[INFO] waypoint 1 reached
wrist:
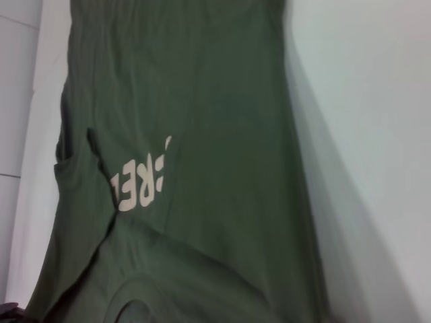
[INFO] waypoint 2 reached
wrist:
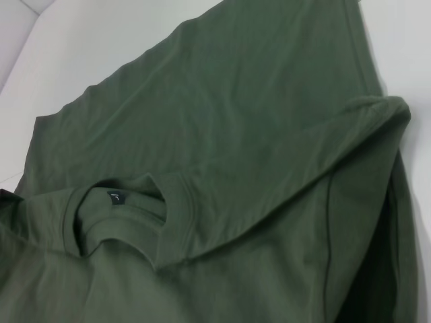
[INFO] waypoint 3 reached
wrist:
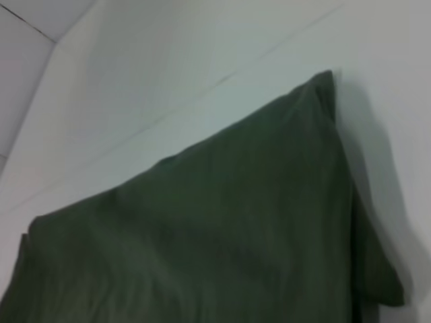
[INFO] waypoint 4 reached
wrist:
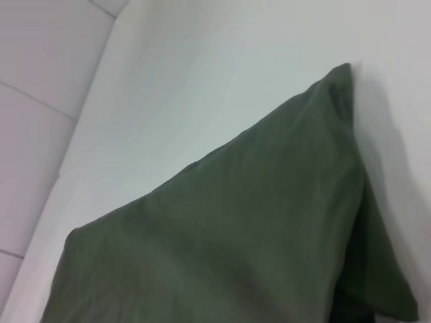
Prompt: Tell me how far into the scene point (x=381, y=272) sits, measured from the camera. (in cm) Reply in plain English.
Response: 22.3 cm from the camera.

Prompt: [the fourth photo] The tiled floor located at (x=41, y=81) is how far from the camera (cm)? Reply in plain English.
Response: Roughly 111.4 cm.

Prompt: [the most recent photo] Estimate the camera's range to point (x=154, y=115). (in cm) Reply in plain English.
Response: 65.4 cm, roughly.

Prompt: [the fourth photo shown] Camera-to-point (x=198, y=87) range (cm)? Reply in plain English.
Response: Depth: 55.8 cm.

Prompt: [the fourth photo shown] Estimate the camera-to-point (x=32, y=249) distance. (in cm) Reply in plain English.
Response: Close to 89.9 cm.

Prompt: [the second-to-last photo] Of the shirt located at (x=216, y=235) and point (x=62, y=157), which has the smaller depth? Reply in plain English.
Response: Closer: the shirt located at (x=216, y=235)

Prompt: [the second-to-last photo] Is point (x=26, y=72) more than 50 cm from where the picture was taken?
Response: Yes

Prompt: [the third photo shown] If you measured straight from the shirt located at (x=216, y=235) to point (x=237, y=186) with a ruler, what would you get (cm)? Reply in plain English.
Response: It comes to 4.3 cm.

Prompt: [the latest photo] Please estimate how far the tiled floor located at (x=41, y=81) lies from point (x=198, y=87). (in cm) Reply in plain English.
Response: It's about 72.6 cm.

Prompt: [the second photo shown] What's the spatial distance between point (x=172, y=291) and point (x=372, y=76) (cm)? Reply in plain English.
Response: I get 21.3 cm.

